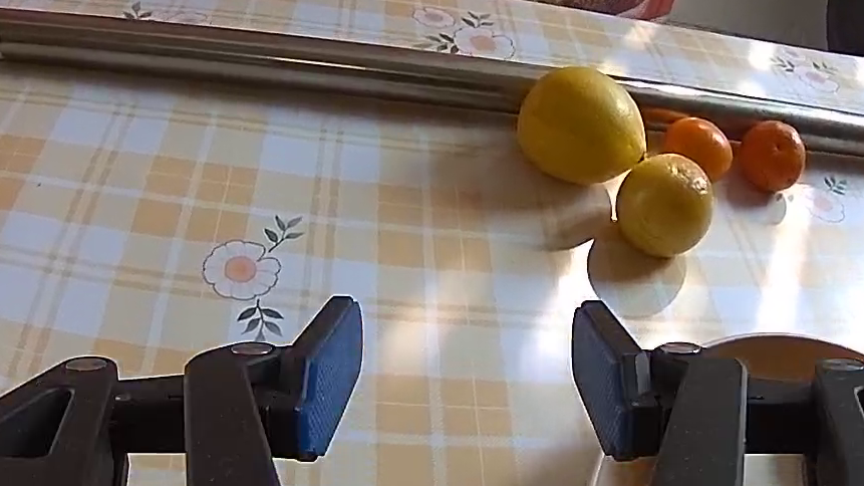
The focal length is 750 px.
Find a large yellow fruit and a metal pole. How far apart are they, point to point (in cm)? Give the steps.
Large yellow fruit: at (581, 124), depth ~ 34.5 cm
Metal pole: at (298, 61), depth ~ 37.2 cm
Gap across the image ~ 14.1 cm
Depth gap = 37.2 - 34.5 = 2.7 cm
Distance = sqrt(gap across the image**2 + depth gap**2) = sqrt(14.1**2 + 2.7**2) = 14.4 cm
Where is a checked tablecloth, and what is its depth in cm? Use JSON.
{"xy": [77, 222], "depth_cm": 28.5}
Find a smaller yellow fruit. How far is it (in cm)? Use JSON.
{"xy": [664, 204], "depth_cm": 32.4}
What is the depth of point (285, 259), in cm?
29.9
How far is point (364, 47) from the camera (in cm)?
38.2
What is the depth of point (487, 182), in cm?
36.3
